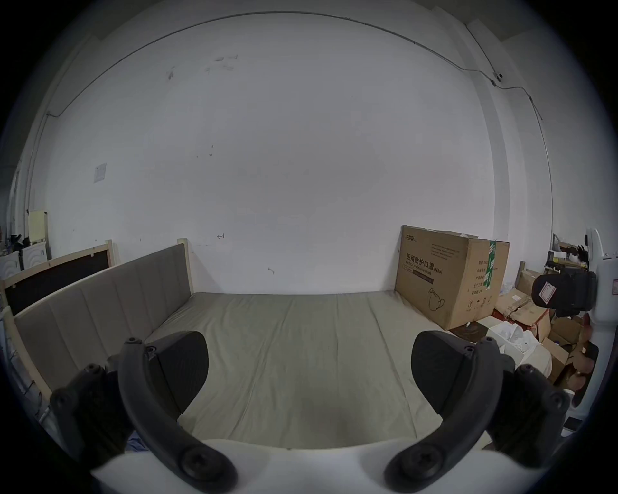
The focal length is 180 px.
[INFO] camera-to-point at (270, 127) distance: 39.4 in
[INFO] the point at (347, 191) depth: 44.9 in
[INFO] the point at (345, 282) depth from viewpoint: 49.5 in
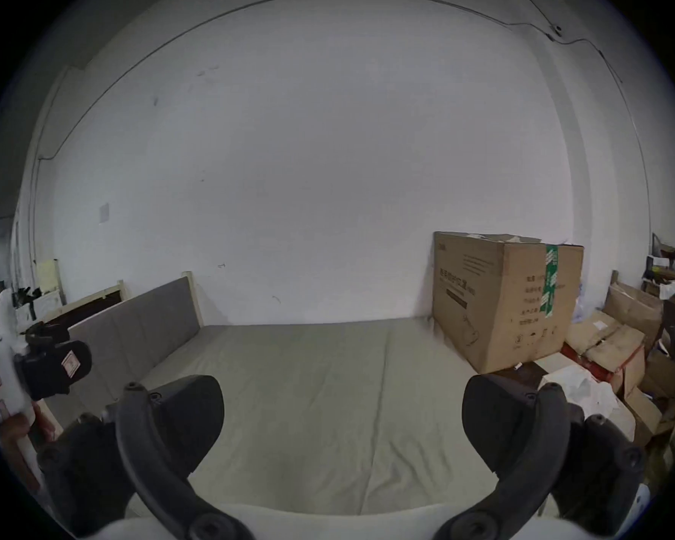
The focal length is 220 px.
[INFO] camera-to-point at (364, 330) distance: 43.7 in
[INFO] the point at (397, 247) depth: 45.6 in
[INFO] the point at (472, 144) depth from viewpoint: 39.4 in
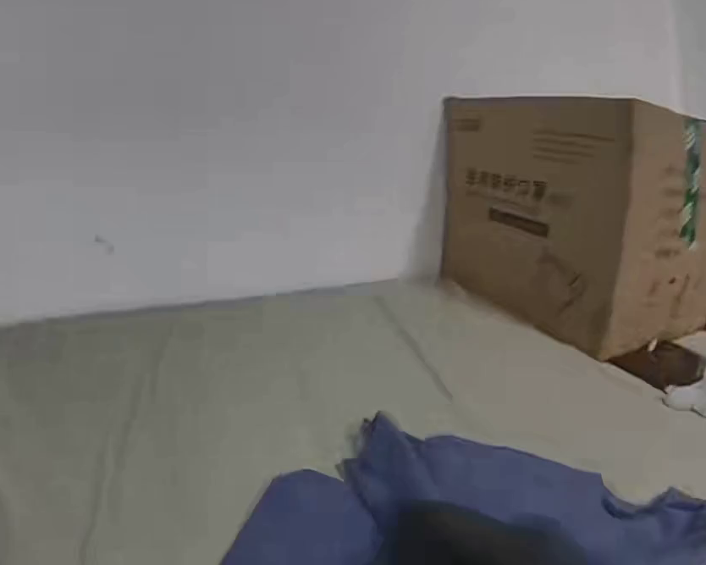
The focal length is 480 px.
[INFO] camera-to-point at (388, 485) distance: 21.8 in
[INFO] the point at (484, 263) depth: 49.9 in
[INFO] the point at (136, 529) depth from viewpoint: 17.1 in
